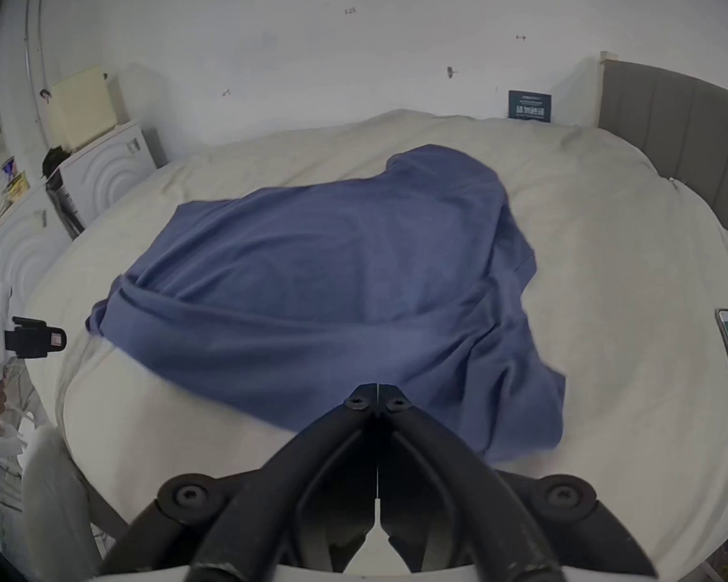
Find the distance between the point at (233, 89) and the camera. Roughly 899 millimeters.
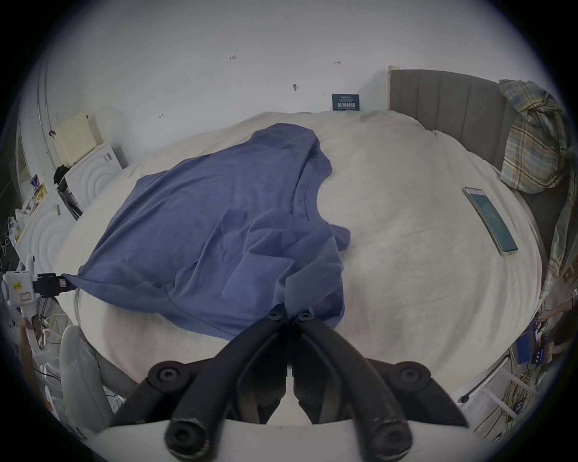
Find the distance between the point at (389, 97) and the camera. Roughly 687 millimeters.
